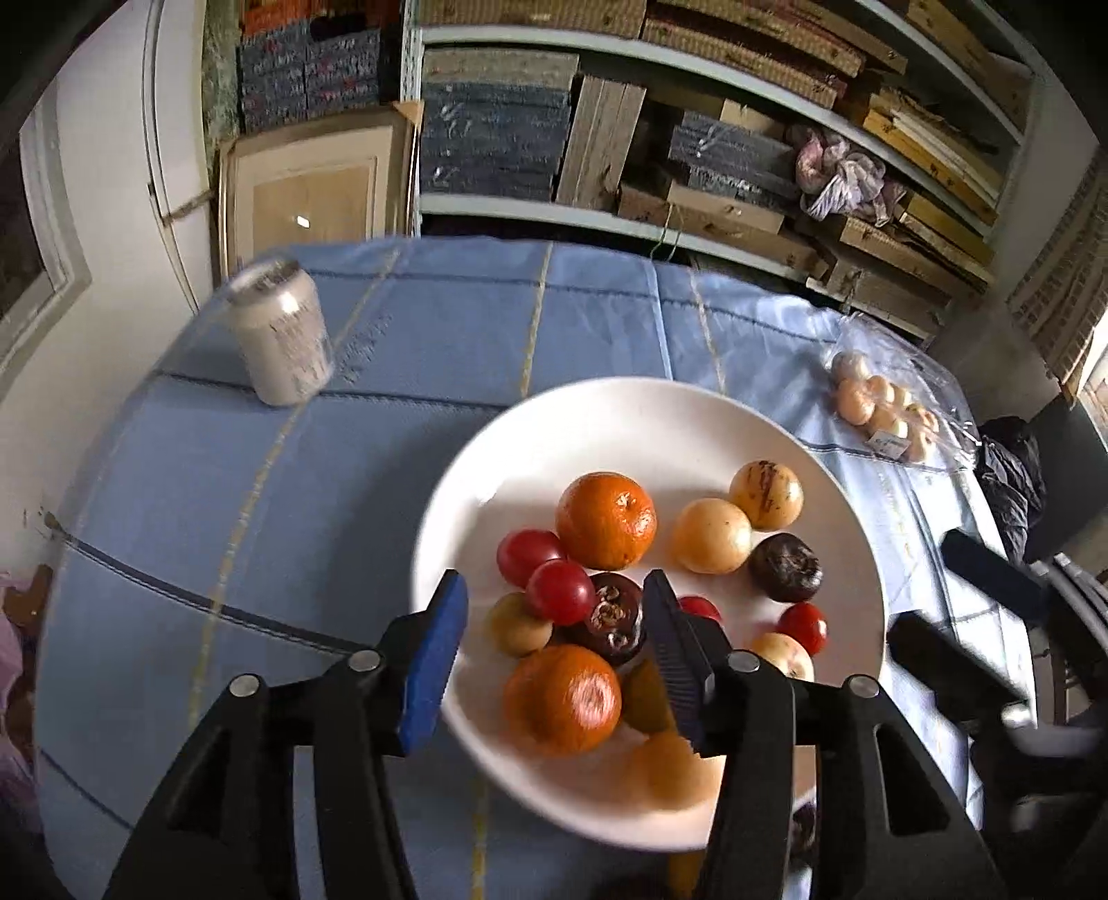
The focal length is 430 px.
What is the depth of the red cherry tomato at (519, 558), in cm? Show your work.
Real span ≈ 3.0 cm
Opposite edges: (500, 572), (554, 533)
Apparent span = sqrt((554 - 500)^2 + (572 - 533)^2) = 67 px
Depth = focal length * real span / apparent span = 430 * 3.0 / 67 = 19.3 cm
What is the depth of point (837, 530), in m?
0.223
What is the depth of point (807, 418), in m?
0.318
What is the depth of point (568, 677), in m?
0.141
